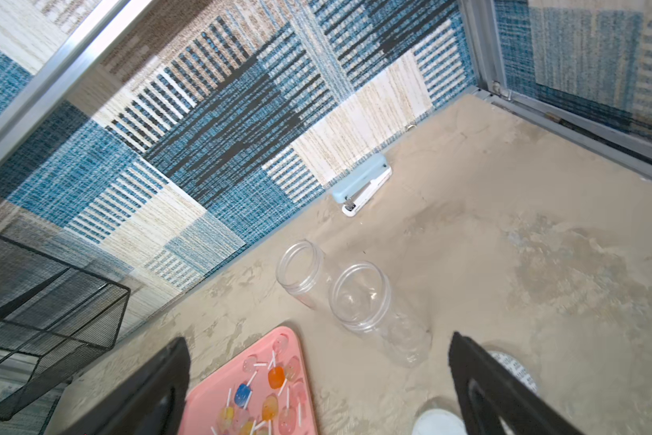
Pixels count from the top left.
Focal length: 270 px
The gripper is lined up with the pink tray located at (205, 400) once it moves 7 inches to the left and 13 inches down.
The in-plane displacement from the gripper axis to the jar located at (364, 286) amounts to 1 inch to the right and 3 inches down.
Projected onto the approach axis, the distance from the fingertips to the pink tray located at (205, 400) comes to 7 inches.
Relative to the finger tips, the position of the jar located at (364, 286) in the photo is higher.
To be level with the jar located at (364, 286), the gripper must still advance 5 inches.
